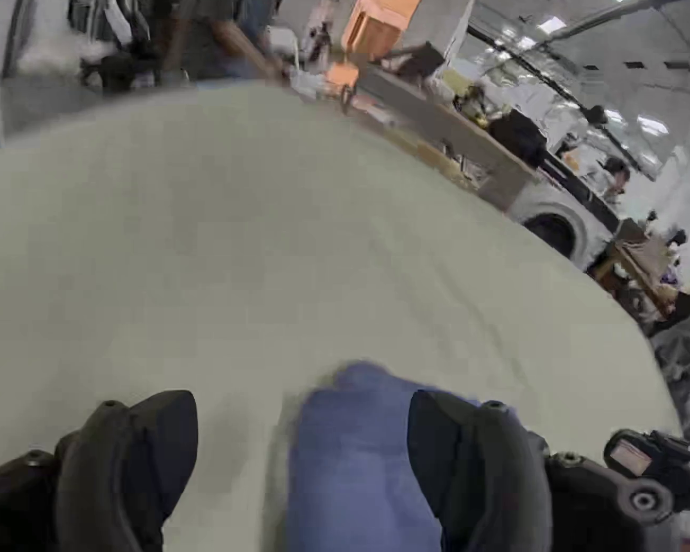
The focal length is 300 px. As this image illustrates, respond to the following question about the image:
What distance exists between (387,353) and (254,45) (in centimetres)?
130.6

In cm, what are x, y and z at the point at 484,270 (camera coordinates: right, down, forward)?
(25.5, -0.7, 51.9)

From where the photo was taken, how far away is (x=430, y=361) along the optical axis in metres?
0.30

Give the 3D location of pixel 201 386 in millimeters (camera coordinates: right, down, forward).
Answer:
(-96, 79, 184)

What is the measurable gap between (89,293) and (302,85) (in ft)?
6.55

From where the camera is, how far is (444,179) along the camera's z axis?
35.53 inches

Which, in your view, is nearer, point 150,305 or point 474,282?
point 150,305

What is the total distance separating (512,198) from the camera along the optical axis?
127.0 cm

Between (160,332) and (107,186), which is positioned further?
(107,186)

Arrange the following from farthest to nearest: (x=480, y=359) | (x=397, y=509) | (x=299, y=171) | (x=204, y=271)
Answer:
(x=299, y=171) > (x=480, y=359) > (x=204, y=271) > (x=397, y=509)

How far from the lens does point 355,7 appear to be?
14.099 feet

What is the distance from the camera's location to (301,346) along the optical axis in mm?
246

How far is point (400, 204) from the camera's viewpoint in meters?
0.55

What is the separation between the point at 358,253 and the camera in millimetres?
372

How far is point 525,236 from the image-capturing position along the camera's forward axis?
0.90m

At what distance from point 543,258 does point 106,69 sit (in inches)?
107.54

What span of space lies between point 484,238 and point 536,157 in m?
0.79

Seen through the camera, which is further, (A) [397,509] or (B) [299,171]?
(B) [299,171]

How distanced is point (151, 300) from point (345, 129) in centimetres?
76.3

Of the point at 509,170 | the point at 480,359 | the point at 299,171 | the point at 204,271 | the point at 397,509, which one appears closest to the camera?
the point at 397,509

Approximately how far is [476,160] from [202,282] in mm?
1236

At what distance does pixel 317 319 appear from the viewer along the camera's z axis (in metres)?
0.27

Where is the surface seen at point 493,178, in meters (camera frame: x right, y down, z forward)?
(0.709, -0.439, 1.273)
